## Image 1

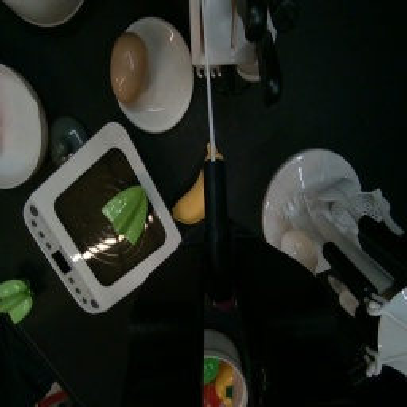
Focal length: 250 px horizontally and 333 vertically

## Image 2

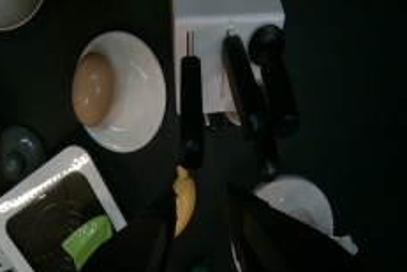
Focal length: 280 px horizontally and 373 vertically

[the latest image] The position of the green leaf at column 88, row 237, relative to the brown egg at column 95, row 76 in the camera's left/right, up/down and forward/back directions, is 17 mm left, 122 mm down and 29 mm forward.
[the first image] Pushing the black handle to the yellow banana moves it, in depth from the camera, farther
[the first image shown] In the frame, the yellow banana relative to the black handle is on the left.
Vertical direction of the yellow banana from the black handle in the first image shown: up
